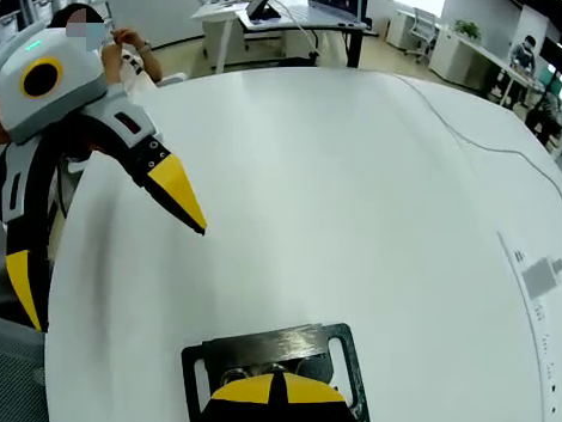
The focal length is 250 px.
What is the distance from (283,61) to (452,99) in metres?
1.52

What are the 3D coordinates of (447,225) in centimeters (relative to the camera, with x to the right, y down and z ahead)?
(19.7, 0.9, 25.3)

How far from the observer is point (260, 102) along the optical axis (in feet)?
1.28

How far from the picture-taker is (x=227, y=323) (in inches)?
7.40

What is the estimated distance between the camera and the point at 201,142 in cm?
32.6

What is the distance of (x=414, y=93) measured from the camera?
1.510 feet

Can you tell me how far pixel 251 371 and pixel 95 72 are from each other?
0.737 ft

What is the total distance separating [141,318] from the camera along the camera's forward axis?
186 mm

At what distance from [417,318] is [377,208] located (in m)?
0.12

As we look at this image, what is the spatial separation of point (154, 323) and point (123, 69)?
2.943ft

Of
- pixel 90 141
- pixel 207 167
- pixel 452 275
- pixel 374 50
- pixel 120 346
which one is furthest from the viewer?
pixel 374 50

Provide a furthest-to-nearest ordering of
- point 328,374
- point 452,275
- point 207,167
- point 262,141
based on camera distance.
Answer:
point 262,141 → point 207,167 → point 452,275 → point 328,374

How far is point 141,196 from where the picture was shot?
0.27m

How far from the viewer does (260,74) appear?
465mm

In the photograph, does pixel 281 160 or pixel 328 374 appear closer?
pixel 328 374

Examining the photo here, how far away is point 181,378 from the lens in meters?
0.16

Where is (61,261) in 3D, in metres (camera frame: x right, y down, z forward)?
(-0.265, 0.047, 0.218)

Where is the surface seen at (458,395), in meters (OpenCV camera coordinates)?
(0.168, 0.157, 0.142)

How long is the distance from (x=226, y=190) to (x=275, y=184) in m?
0.05

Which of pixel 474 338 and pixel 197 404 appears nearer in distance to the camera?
pixel 197 404

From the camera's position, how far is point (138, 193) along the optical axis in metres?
0.27

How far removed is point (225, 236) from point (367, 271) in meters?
0.14
